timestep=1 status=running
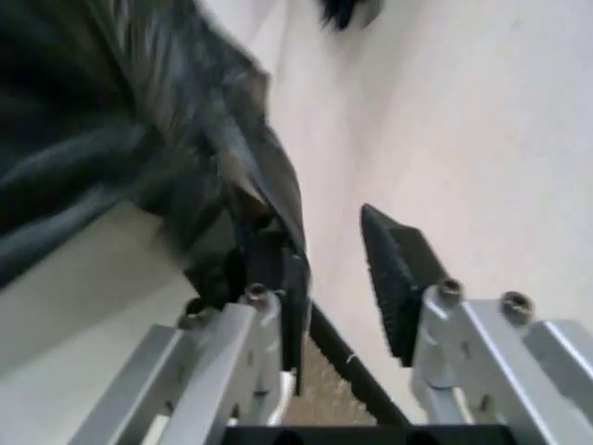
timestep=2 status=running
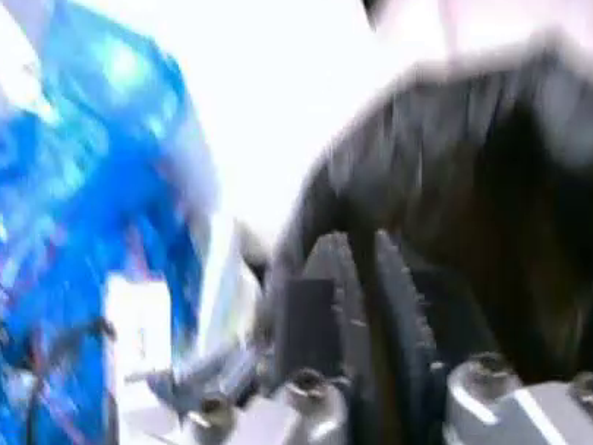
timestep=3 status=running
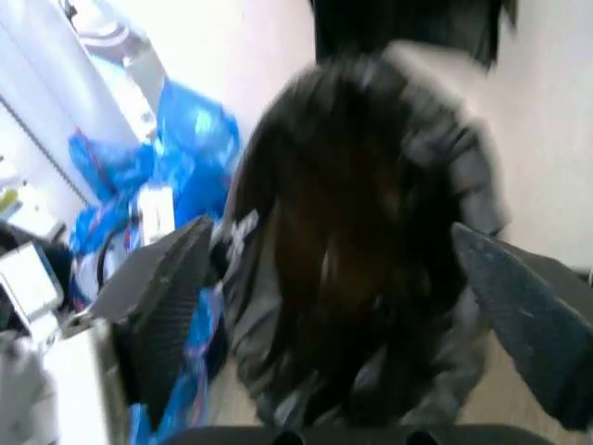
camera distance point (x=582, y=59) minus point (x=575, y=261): -11.2 centimetres
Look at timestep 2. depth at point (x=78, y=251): 63.1 centimetres
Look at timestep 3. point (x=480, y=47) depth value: 36.8 centimetres
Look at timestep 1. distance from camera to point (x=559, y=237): 26.9 centimetres
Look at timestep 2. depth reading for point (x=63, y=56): 64.8 centimetres
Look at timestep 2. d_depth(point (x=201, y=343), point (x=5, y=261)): 9.3 centimetres
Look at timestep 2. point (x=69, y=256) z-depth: 62.5 centimetres
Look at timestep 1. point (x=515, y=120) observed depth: 26.9 centimetres
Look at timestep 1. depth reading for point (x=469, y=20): 27.4 centimetres
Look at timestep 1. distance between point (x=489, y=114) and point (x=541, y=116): 3.9 centimetres
